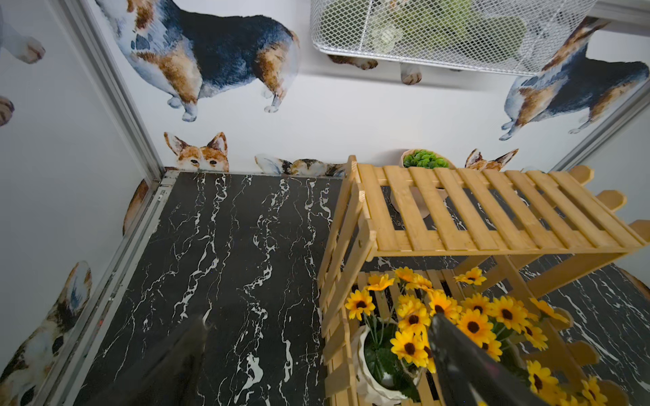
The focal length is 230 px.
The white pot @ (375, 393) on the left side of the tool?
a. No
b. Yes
a
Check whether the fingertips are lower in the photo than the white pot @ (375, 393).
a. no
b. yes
a
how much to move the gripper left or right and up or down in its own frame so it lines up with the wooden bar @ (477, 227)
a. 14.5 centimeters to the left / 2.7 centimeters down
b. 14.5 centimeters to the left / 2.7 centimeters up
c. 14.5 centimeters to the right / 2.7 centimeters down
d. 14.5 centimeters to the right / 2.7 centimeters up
c
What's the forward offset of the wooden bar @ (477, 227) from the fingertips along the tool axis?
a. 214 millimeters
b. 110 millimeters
b
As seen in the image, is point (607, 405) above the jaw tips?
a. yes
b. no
b
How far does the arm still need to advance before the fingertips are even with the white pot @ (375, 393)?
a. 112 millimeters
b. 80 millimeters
b
